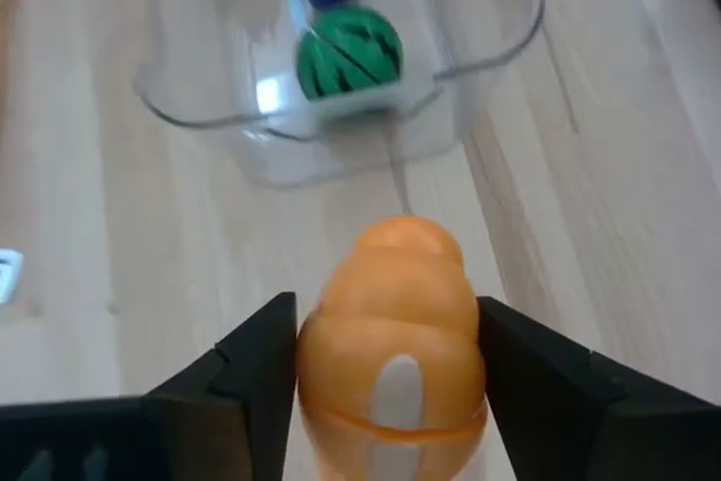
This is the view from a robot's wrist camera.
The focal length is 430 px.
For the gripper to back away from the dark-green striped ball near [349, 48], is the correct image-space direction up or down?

down

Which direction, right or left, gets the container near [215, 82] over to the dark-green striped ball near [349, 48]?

right

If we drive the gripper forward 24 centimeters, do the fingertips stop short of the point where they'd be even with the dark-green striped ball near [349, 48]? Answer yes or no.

no

